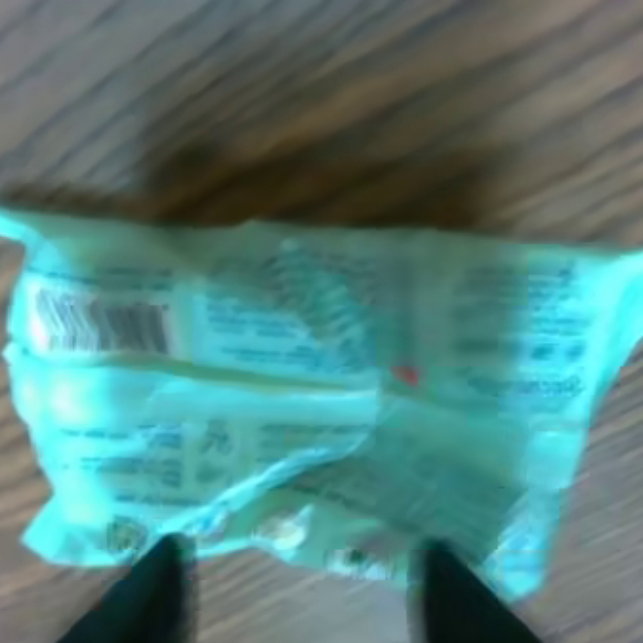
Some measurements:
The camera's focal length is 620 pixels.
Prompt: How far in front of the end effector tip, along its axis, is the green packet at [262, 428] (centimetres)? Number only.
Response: 2.2

